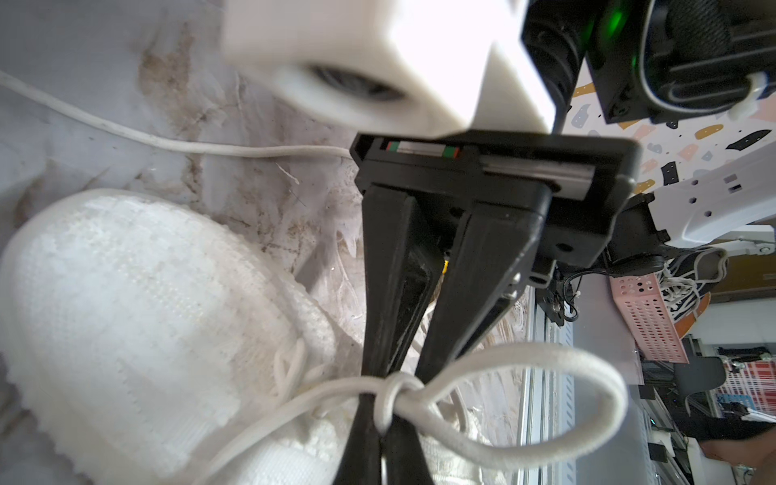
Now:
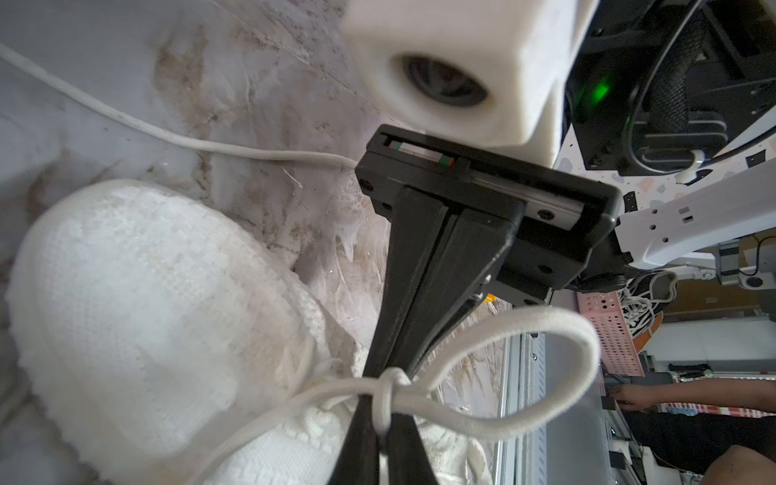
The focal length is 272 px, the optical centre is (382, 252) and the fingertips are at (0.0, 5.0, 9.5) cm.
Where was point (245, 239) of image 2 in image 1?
[231, 242]
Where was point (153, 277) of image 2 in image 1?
[134, 288]
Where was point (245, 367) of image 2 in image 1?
[236, 374]
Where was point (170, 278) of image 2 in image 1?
[153, 288]
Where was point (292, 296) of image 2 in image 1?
[283, 299]
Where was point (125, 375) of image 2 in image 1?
[107, 388]
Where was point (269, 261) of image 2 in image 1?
[258, 264]
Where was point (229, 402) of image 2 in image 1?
[216, 412]
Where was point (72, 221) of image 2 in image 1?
[46, 236]
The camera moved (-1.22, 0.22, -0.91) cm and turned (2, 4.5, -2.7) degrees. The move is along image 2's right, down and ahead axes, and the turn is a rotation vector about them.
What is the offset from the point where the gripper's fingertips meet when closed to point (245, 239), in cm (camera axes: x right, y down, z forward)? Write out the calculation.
Match in image 1: (231, 242)
Lens distortion: small
Corrected for the turn = (231, 242) rotated by (-2, -4.5, 2.7) degrees = (202, 243)
Disparity in x = 202 − 245 = -43 px
Pixels from centre = 202 − 382 = -180 px
Depth = (focal length × move right − pixels from centre × move ahead) / disparity = (272 × (-1.22) − (-180) × (-0.91)) / (-43) = (-331.84 − 163.8) / (-43) = -495.64 / (-43) = 11.5 cm
Right of the camera = (x − centre x) × depth / focal length = (245 − 382) × 11.5 / 272 = -5.8 cm
Down from the camera = (y − centre y) × depth / focal length = (239 − 252) × 11.5 / 272 = -0.5 cm
From the fingertips = (right, down, depth) − fingertips = (-5.8, -0.5, 11.5) − (0.0, 5.0, 9.5) = (-5.8, -5.5, 2.0) cm
Would the fingertips close on that exact spot? no
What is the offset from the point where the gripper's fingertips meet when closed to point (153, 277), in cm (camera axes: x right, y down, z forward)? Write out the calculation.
Match in image 1: (134, 288)
Lens distortion: small
Corrected for the turn = (134, 288) rotated by (-2, -4.5, 2.7) degrees = (89, 288)
Disparity in x = 89 − 153 = -64 px
Pixels from centre = 89 − 382 = -293 px
Depth = (focal length × move right − pixels from centre × move ahead) / disparity = (272 × (-1.22) − (-293) × (-0.91)) / (-64) = (-331.84 − 266.63) / (-64) = -598.47 / (-64) = 9.4 cm
Right of the camera = (x − centre x) × depth / focal length = (153 − 382) × 9.4 / 272 = -7.9 cm
Down from the camera = (y − centre y) × depth / focal length = (277 − 252) × 9.4 / 272 = 0.9 cm
From the fingertips = (right, down, depth) − fingertips = (-7.9, 0.9, 9.4) − (0.0, 5.0, 9.5) = (-7.9, -4.1, -0.1) cm
Would the fingertips close on that exact spot? no
